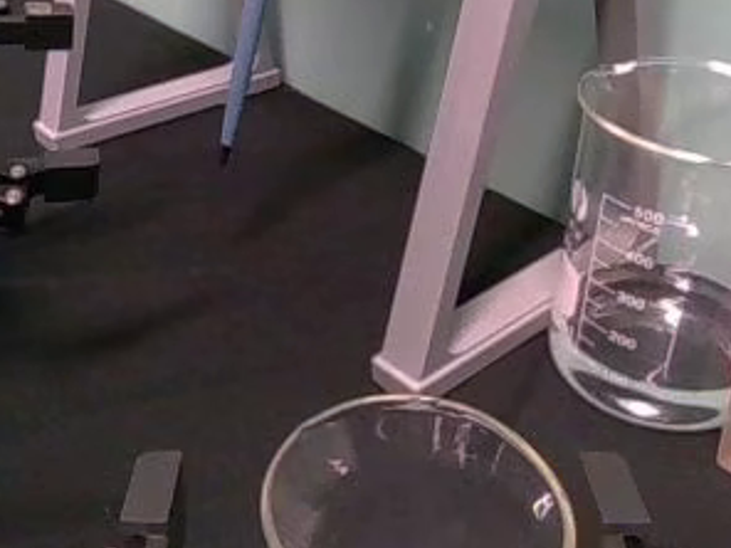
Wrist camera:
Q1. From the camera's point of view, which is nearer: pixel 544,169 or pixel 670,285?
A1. pixel 670,285

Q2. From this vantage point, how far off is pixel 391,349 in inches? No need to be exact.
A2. 15

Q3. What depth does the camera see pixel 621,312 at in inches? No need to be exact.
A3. 14

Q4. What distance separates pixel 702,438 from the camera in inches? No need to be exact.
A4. 15

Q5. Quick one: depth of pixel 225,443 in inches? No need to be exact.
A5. 14

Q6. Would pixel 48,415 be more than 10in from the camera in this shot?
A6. yes

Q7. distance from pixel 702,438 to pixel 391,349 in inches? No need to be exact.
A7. 5

